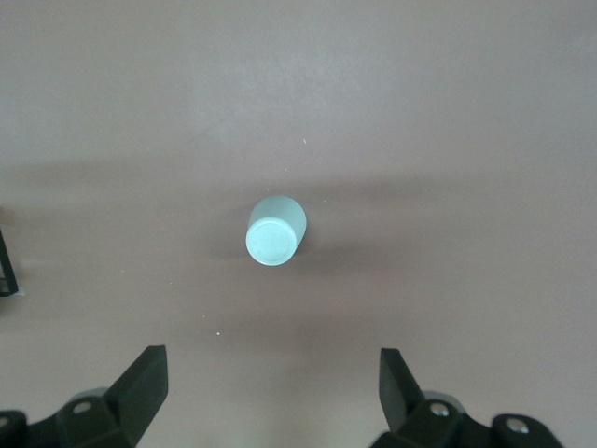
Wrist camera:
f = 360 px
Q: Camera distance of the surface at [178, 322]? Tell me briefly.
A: It's 519 mm away.
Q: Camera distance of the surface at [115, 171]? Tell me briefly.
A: It's 465 mm away.
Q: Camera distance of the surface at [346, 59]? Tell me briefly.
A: It's 422 mm away.
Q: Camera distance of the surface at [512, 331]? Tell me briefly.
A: It's 507 mm away.
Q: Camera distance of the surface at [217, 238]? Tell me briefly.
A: It's 485 mm away.
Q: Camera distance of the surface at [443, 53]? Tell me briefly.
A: It's 418 mm away.
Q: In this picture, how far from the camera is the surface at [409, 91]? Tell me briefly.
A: Around 430 mm.
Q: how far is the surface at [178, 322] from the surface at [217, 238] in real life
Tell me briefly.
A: It's about 143 mm.
